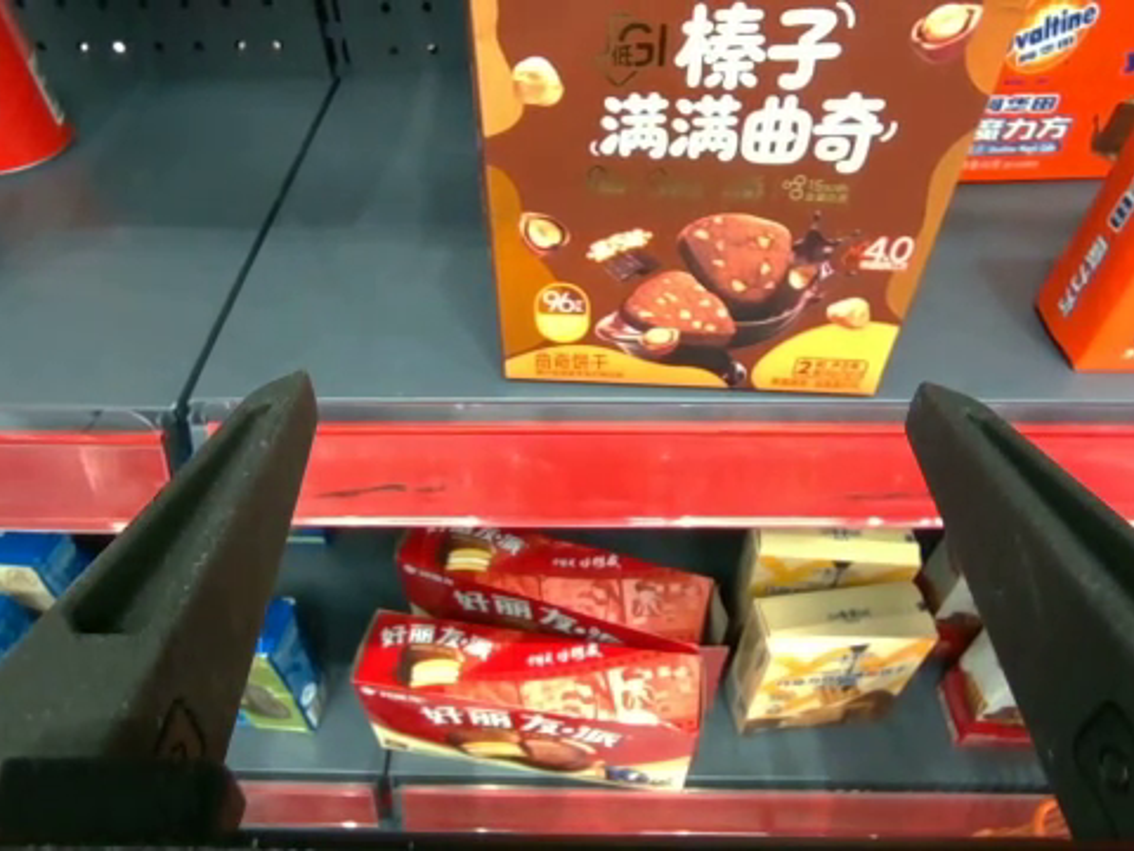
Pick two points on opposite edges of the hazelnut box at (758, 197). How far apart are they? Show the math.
Real size ≈ 12.9 cm
Opposite edges: (487, 197), (948, 197)
Size in the image = 948 - 487 = 461 px
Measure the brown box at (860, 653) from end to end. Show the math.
Real size ≈ 13.6 cm
Opposite edges: (734, 666), (931, 646)
Size in the image = √((931 - 734)² + (666 - 646)²) = 198 px
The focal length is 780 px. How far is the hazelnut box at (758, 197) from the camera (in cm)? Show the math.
Depth = focal length × real size / size in the image = 780 × 12.9 / 461 = 21.8 cm
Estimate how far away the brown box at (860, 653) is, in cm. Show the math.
Depth = focal length × real size / size in the image = 780 × 13.6 / 198 = 53.6 cm
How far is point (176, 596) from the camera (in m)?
0.079
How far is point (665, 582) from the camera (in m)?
0.558
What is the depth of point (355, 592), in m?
0.674
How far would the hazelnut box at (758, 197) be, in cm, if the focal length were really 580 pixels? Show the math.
Depth = focal length × real size / size in the image = 580 × 12.9 / 461 = 16.2 cm
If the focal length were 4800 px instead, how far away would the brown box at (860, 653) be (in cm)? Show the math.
Depth = focal length × real size / size in the image = 4800 × 13.6 / 198 = 329.7 cm
